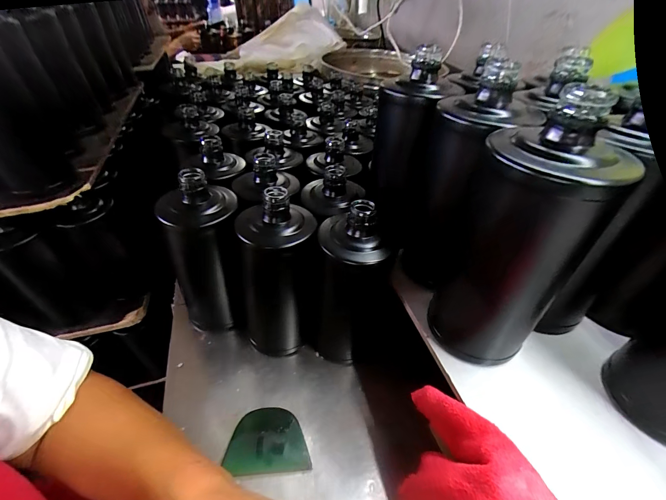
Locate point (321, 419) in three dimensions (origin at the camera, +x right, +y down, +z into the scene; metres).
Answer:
(-0.012, 0.178, 0.327)

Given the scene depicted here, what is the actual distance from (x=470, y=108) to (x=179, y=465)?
0.333 m

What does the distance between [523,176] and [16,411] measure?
0.353 meters

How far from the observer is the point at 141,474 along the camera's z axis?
0.205 meters

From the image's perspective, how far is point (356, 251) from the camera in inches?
10.99

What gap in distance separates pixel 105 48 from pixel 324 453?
89.0 centimetres

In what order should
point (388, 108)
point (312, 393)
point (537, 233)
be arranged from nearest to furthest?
point (537, 233), point (388, 108), point (312, 393)

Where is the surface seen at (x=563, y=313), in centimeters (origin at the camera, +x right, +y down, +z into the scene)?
(20.1, 5.5, 27.2)

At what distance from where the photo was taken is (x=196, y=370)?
0.359 metres

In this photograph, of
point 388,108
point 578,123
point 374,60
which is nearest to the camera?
point 578,123

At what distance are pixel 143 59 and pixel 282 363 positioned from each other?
4.337 feet

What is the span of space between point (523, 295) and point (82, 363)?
0.361 m

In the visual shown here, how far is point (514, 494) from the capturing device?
16.6 cm

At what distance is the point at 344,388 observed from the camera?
355 millimetres

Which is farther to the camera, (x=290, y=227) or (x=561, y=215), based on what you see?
(x=290, y=227)

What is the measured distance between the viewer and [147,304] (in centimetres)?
54.5

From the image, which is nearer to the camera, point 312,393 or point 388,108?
point 388,108

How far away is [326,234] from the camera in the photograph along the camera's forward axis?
0.989 ft

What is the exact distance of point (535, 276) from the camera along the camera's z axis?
20.7 centimetres

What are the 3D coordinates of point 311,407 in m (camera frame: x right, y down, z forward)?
(-0.023, 0.168, 0.334)

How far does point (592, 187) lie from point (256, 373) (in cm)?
34.3

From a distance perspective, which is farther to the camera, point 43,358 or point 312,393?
point 312,393

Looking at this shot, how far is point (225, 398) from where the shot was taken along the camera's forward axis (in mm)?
333
